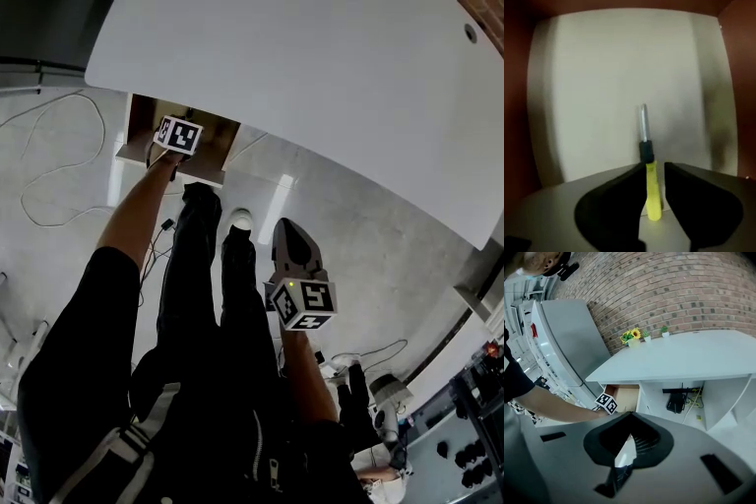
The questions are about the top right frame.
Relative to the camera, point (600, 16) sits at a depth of twelve centimetres.
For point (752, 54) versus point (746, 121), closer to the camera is point (752, 54).
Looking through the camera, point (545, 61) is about thirteen centimetres away.
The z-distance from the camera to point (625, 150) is fourteen centimetres.
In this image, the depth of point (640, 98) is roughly fourteen centimetres.
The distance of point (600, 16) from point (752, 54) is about twenty centimetres.
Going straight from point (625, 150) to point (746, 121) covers sixteen centimetres.
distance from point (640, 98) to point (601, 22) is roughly eleven centimetres
